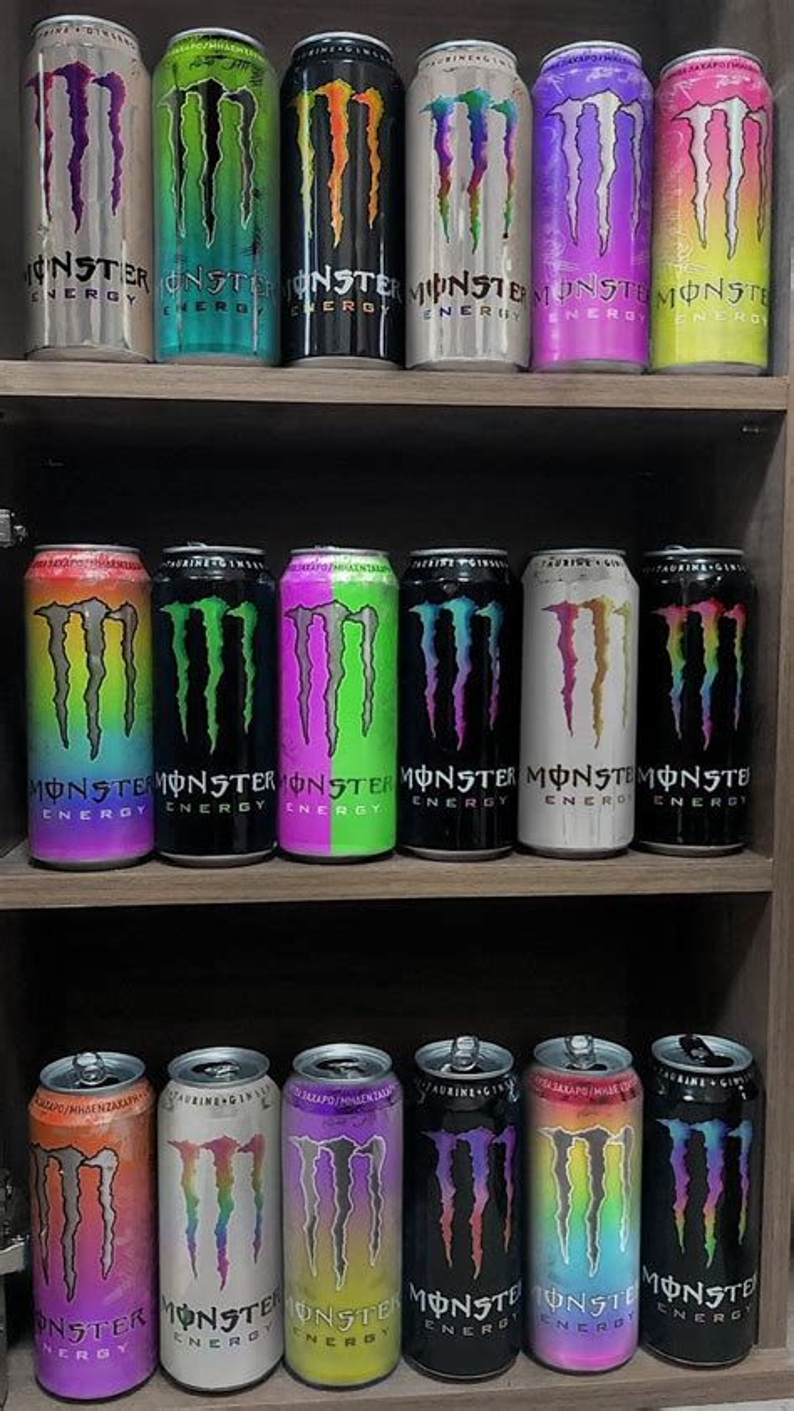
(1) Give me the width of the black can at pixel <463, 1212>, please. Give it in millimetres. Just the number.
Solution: 57
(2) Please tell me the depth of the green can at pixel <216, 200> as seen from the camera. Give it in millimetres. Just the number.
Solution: 862
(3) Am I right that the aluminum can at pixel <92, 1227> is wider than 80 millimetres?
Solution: No.
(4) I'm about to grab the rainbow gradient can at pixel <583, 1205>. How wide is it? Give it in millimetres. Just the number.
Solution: 54
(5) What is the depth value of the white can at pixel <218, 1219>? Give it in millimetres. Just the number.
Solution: 877
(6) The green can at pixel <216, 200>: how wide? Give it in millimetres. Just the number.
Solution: 58
